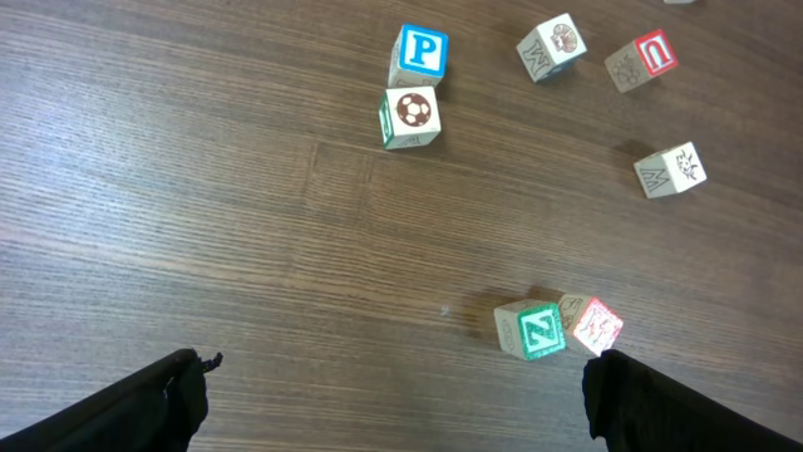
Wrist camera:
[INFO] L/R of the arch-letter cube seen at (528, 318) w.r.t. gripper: Right
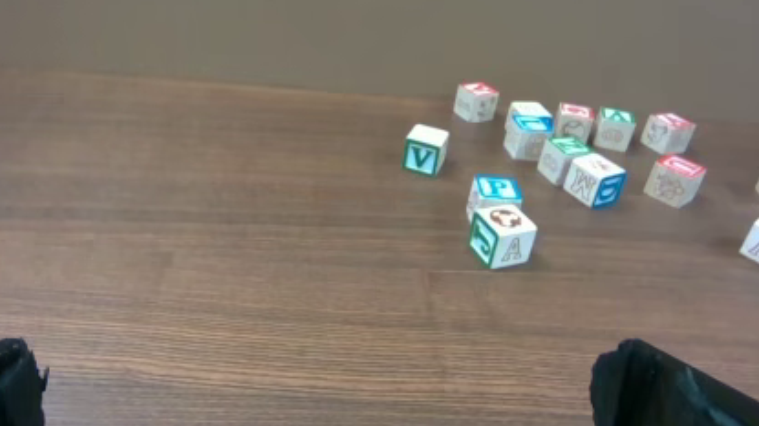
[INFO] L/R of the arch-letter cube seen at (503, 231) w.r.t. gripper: Right
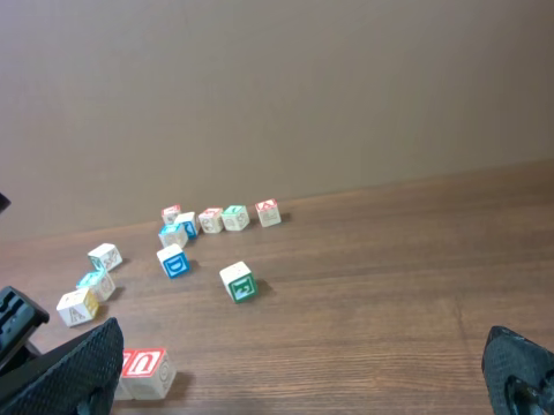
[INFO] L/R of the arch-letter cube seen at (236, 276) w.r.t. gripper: Left
